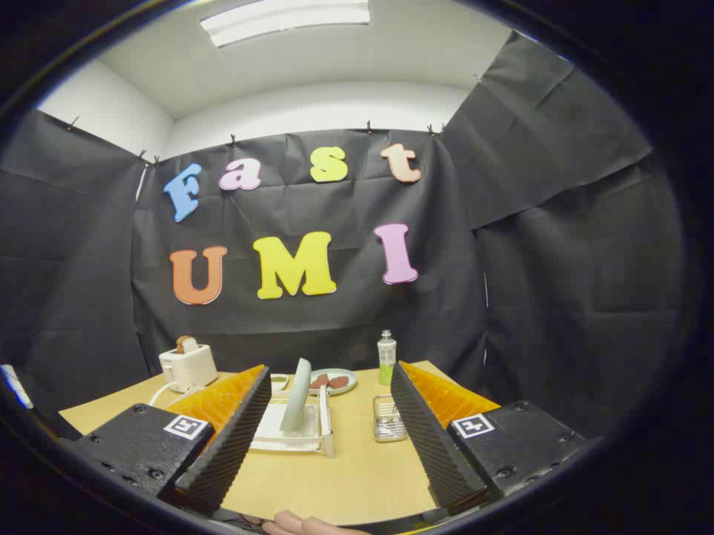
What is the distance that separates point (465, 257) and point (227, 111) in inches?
75.70

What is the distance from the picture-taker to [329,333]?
3.249ft

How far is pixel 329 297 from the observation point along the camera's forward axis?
101.3 centimetres

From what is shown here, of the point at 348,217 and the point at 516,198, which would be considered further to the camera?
the point at 348,217

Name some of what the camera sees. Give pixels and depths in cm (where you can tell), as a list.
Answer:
- white rack [297, 435]: 37.9 cm
- toaster [188, 366]: 55.8 cm
- small bottle [387, 359]: 71.9 cm
- basket [387, 419]: 39.3 cm
- plate [297, 394]

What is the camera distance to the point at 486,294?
1042 millimetres

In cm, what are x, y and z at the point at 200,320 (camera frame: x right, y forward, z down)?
(-70.6, 89.6, 27.6)

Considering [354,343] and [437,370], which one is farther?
[354,343]

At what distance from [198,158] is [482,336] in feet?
6.060

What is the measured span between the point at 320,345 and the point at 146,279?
3.019ft

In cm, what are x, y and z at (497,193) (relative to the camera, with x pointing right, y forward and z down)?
(63.5, 88.1, -37.6)

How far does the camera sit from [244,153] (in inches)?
41.07

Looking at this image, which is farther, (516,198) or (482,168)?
(482,168)

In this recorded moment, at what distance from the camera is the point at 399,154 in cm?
116.3

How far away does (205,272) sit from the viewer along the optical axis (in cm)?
93.1

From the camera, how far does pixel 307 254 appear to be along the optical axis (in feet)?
3.378

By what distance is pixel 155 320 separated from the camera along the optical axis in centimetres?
81.4

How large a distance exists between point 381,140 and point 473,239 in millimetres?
799
